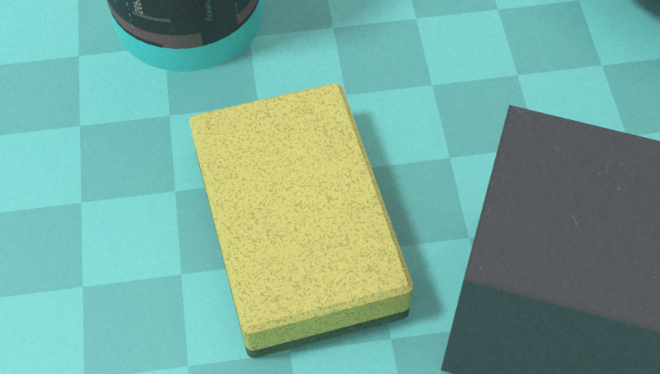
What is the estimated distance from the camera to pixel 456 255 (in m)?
0.378

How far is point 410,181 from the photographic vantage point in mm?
395

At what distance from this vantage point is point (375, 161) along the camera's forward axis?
0.400 metres

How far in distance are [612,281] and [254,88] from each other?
183 mm

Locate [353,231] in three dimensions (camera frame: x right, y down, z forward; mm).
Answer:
(8, 16, 355)

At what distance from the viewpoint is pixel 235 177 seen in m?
0.367

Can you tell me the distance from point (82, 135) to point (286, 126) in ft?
0.288

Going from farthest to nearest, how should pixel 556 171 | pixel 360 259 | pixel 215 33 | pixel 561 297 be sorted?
pixel 215 33 > pixel 360 259 > pixel 556 171 > pixel 561 297

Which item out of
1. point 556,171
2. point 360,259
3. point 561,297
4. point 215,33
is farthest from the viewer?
point 215,33

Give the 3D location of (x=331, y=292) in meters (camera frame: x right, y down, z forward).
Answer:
(0.000, 0.036, 0.343)

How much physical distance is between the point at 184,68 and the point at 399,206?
109mm

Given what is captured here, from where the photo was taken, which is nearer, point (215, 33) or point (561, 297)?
point (561, 297)

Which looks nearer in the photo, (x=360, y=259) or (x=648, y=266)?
(x=648, y=266)

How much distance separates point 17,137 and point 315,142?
0.407 feet

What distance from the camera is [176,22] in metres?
0.396

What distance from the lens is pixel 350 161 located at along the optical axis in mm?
371

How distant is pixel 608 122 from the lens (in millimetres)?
410

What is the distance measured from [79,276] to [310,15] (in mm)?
151

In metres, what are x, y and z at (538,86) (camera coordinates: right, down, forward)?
(0.087, -0.042, 0.419)

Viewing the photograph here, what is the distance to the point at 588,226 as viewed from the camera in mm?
301

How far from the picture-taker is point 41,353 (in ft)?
1.176

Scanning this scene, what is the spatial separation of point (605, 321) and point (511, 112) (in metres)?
0.074

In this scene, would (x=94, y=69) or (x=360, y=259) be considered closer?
(x=360, y=259)
